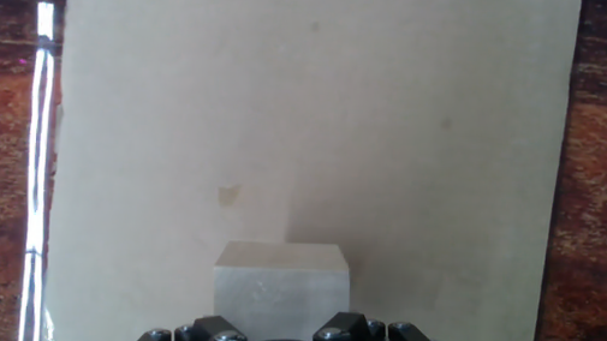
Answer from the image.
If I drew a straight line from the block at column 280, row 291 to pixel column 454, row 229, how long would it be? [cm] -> About 16.6 centimeters apart.
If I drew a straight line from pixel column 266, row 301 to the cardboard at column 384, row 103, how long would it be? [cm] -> About 16.5 centimeters apart.
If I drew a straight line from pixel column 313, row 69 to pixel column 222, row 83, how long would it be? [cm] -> About 5.3 centimeters apart.
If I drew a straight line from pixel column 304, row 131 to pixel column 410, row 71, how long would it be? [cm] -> About 6.9 centimeters apart.
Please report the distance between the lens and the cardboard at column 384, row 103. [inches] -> Roughly 12.3 inches.
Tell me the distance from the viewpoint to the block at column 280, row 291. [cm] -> 18.2 centimeters or so.
